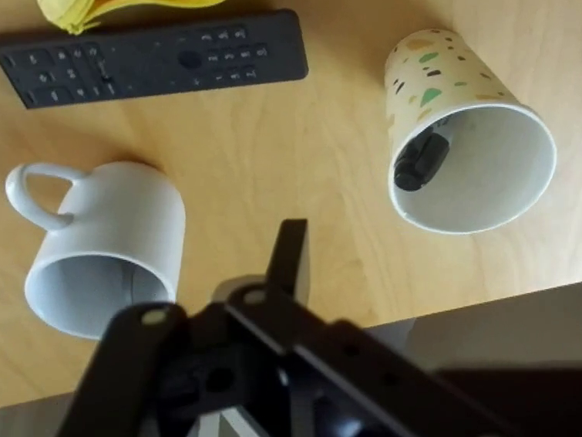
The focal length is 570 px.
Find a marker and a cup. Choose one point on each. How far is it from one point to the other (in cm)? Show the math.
Marker: at (422, 159), depth ≈ 27.2 cm
Cup: at (435, 76), depth ≈ 29.7 cm
Offset in the image plane ≈ 4.5 cm
Depth offset = 29.7 - 27.2 = 2.5 cm
Total distance = sqrt(offset in the image plane^2 + depth offset^2) = sqrt(4.5^2 + 2.5^2) = 5.1 cm
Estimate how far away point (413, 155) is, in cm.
27.6
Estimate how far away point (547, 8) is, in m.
0.356
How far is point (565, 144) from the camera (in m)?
0.426
